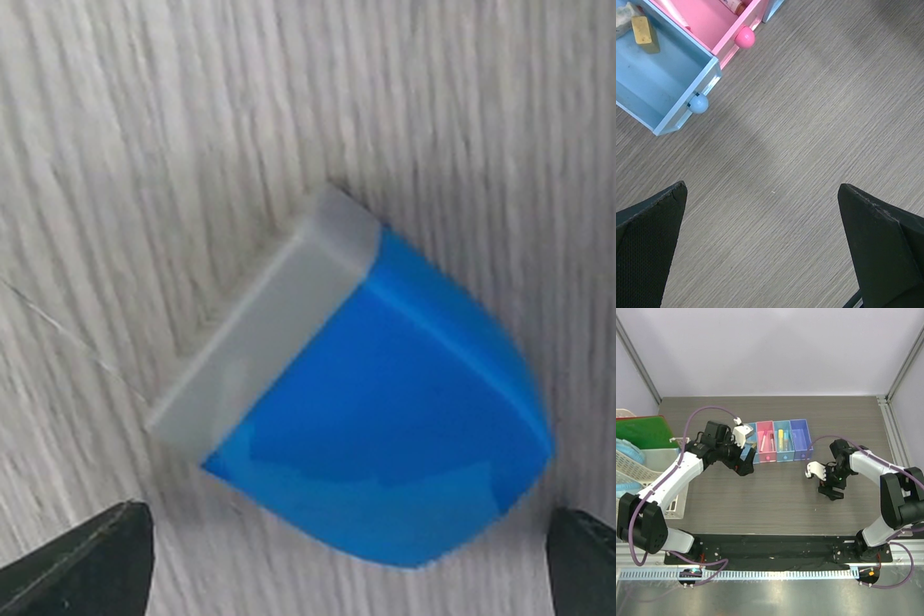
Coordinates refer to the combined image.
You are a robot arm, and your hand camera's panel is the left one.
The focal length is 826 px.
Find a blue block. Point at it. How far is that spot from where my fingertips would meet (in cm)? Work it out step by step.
Where the fingertips would meet: pixel (344, 523), depth ≈ 14.9 cm
Blue block: pixel (392, 436), depth ≈ 12.2 cm
Forward = object depth - fingertip depth = 12.2 - 14.9 = -2.7 cm
Right of the fingertips ≈ 0.7 cm
Down from the fingertips ≈ -1.6 cm
Total distance = sqrt(forward^2 + right^2 + down^2) = sqrt((-2.7)^2 + 0.7^2 + (-1.6)^2) = 3.2 cm
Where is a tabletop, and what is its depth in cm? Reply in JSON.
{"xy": [0, 171], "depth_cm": 12.4}
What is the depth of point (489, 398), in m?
0.12
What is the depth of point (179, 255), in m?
0.13
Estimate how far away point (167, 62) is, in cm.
11.4
